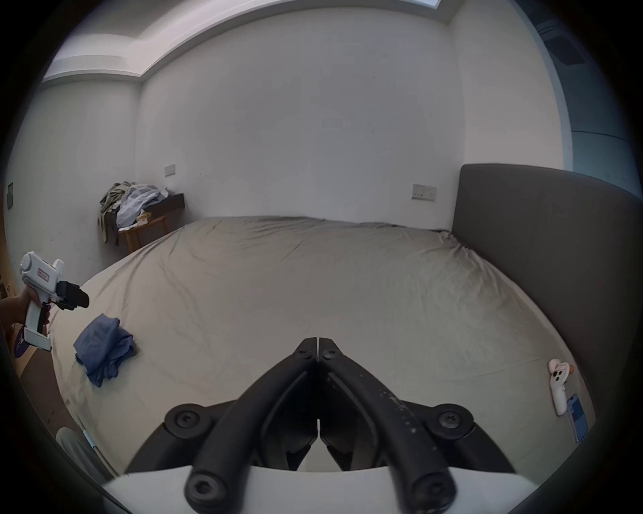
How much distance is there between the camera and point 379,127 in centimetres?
100.8

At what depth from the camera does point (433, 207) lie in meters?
1.155

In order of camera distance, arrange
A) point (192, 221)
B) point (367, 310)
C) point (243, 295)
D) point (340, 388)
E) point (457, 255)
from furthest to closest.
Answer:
point (192, 221)
point (457, 255)
point (243, 295)
point (367, 310)
point (340, 388)

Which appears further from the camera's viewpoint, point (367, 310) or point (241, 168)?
point (241, 168)

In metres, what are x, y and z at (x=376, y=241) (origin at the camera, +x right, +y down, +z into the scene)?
(0.281, -0.083, 0.945)

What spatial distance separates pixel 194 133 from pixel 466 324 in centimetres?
210.7

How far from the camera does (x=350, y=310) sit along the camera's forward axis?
47.0cm

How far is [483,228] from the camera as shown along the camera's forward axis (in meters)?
0.770

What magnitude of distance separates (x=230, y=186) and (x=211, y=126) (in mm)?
572

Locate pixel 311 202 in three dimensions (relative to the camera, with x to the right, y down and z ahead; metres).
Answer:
(-0.071, -0.388, 1.294)

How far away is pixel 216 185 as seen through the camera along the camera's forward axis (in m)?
1.344

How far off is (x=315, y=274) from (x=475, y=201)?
1.007 metres

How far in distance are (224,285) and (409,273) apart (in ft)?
2.093

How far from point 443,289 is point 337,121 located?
1.153 m

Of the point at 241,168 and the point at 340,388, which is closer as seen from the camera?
the point at 340,388

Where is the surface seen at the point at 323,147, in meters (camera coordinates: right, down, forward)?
(0.011, -0.733, 1.124)

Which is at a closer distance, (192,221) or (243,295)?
(243,295)

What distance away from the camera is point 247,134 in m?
1.145

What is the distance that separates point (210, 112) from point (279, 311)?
1678 millimetres

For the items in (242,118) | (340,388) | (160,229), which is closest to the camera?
(340,388)

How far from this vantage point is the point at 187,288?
0.514 meters

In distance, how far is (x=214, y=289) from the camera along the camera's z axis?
522 millimetres

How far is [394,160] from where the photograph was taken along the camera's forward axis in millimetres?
1081
